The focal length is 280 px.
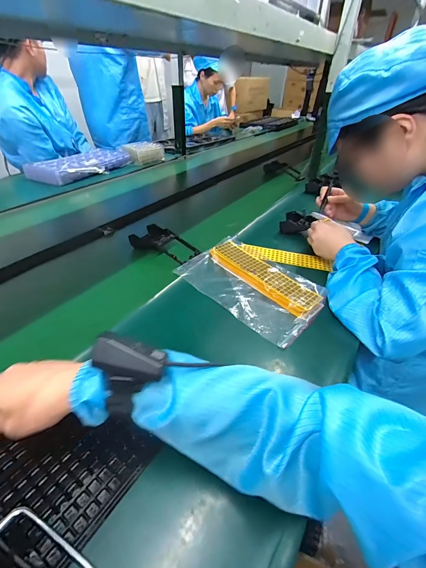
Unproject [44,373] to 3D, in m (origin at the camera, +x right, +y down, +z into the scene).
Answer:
(-0.174, 0.092, 0.292)

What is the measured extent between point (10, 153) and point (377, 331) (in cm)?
170.1

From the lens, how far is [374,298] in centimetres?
49.0

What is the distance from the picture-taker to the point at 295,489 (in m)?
0.270

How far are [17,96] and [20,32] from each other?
10.82 inches

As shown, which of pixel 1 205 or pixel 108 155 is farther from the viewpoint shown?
pixel 1 205

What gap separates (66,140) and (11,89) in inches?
11.33

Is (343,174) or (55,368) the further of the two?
(343,174)

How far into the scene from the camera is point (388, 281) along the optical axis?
47.6cm

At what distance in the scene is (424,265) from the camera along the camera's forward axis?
1.449ft

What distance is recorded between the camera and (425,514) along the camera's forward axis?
167 mm

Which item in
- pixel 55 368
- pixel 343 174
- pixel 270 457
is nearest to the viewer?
pixel 270 457

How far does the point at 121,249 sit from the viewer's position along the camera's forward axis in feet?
2.583

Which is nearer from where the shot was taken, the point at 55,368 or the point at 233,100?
the point at 55,368

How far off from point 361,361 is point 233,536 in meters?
0.500

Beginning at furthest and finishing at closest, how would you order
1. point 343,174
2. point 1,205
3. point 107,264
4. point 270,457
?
point 1,205 → point 107,264 → point 343,174 → point 270,457

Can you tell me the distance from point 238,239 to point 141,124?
1.447 m

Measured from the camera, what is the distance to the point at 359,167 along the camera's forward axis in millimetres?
573

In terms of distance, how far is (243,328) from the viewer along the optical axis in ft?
1.674

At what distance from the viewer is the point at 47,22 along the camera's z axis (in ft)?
4.193

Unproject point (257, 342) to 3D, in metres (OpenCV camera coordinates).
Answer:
(0.077, 0.101, 0.494)

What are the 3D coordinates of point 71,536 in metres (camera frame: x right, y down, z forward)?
(-0.135, 0.240, 0.270)

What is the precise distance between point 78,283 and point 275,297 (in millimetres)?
500
